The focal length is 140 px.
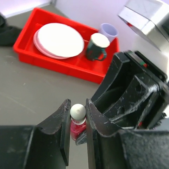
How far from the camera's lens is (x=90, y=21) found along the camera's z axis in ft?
2.57

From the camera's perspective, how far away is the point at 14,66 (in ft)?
1.70

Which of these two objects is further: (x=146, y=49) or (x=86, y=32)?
(x=86, y=32)

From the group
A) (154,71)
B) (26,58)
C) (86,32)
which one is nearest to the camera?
(154,71)

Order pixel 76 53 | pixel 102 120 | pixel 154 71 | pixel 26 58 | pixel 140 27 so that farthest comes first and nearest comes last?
pixel 76 53 → pixel 26 58 → pixel 154 71 → pixel 140 27 → pixel 102 120

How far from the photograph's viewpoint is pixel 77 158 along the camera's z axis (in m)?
0.44

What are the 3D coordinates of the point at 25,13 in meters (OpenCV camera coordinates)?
(-0.308, -0.366, 0.693)

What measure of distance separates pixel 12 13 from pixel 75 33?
0.33 metres

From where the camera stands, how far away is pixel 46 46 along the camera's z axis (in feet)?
1.86

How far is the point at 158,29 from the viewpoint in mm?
108

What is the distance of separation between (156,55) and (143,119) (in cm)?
7.8

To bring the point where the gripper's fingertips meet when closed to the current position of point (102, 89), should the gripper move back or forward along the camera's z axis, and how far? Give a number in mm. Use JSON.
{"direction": "forward", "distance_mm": 29}

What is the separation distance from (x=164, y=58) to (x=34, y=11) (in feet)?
2.09

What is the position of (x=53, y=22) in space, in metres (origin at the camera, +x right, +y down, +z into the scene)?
(-0.157, -0.305, 0.673)

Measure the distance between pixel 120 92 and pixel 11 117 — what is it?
15.09 inches

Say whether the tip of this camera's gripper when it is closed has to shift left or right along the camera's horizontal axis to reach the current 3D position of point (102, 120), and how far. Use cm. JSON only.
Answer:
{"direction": "right", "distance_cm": 1.8}

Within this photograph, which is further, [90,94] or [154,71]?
[90,94]

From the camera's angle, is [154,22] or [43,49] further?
[43,49]

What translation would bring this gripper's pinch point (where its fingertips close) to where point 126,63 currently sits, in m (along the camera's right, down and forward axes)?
(0.052, -0.043, 0.003)

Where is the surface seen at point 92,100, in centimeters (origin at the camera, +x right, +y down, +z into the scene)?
(1.0, 2.1, 18.4)

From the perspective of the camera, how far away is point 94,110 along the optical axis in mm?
109

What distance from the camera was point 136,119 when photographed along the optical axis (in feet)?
0.53

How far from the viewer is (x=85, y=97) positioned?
1.856ft

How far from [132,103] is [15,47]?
0.47 metres

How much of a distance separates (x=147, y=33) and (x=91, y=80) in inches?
19.31

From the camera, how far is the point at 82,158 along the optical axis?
0.44 meters

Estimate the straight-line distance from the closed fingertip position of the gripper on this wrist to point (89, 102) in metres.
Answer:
0.02
